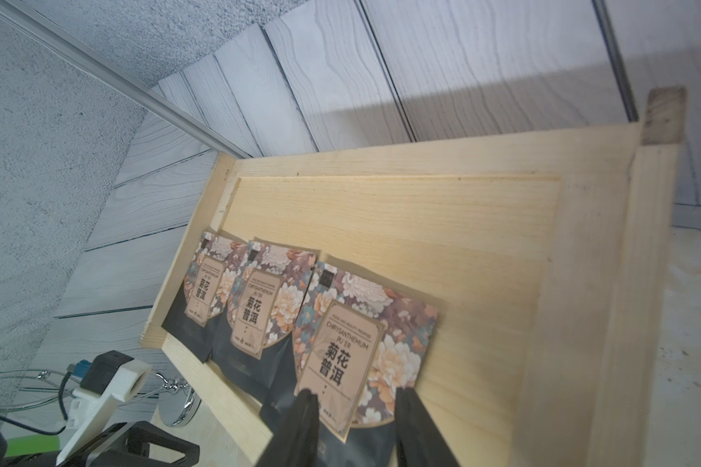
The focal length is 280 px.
The end black bag near x=353, y=337 within 20 mm of the fingers' ends?
1. No 2. Yes
1
